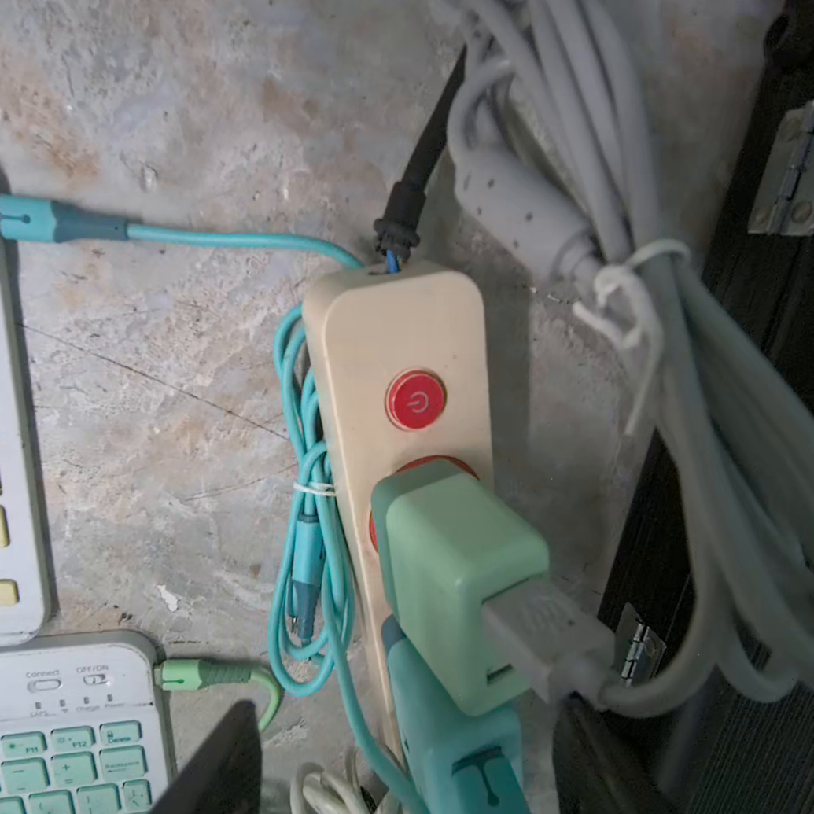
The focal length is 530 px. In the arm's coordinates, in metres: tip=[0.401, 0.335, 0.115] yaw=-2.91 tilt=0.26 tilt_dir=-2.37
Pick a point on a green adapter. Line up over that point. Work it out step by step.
Green adapter: pixel (458, 546)
Going straight down, the gripper lands at: (349, 532)
Gap right in the picture ~ 0.023 m
Gap up in the picture ~ 0.012 m, after correcting for the viewing angle (in raw pixels, the point is below the landing spot)
Picture right, in the arm's axes = (cos(yaw), sin(yaw)) = (cos(-2.91), sin(-2.91)) = (-0.973, -0.230)
Picture up, in the arm's axes = (-sin(yaw), cos(yaw)) = (0.230, -0.973)
Move = gap right * picture right + gap up * picture up = 0.023 * (-0.973, -0.230) + 0.012 * (0.230, -0.973) = (-0.020, -0.017) m
Goal = tip + move = (0.401, 0.335) + (-0.020, -0.017) = (0.381, 0.318) m
Distance to move = sqrt((-0.020)**2 + (-0.017)**2) = 0.026 m
Already lined up (within 0.02 m)? 0.026 >= 0.02, so no
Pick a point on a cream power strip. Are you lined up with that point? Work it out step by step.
Cream power strip: pixel (395, 333)
Going straight down, the gripper lands at: (349, 532)
Gap right in the picture ~ 0.015 m
Gap up in the picture ~ 0.055 m
Picture right, in the arm's axes = (cos(yaw), sin(yaw)) = (cos(-2.91), sin(-2.91)) = (-0.973, -0.230)
Picture up, in the arm's axes = (-sin(yaw), cos(yaw)) = (0.230, -0.973)
Move = gap right * picture right + gap up * picture up = 0.015 * (-0.973, -0.230) + 0.055 * (0.230, -0.973) = (-0.002, -0.057) m
Goal = tip + move = (0.401, 0.335) + (-0.002, -0.057) = (0.399, 0.278) m
Distance to move = sqrt((-0.002)**2 + (-0.057)**2) = 0.057 m
Lined up (within 0.02 m)? 0.057 >= 0.02, so no
